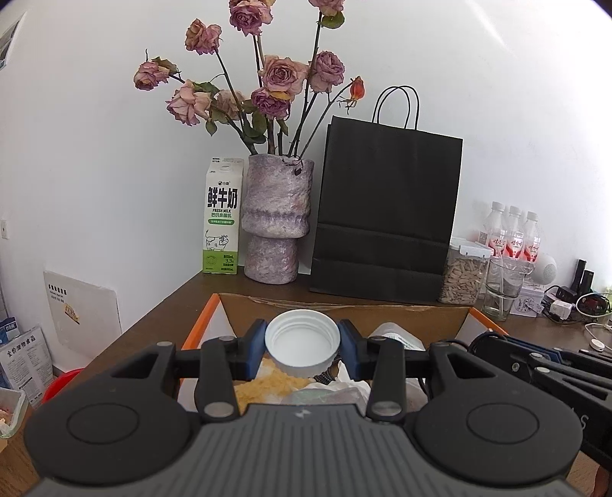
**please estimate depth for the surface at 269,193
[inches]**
19.6 inches

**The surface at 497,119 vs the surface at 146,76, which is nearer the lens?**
The surface at 146,76

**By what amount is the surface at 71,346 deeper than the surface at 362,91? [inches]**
18.3 inches

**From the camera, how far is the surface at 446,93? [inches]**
20.6 inches

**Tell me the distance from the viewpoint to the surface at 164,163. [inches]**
24.5 inches

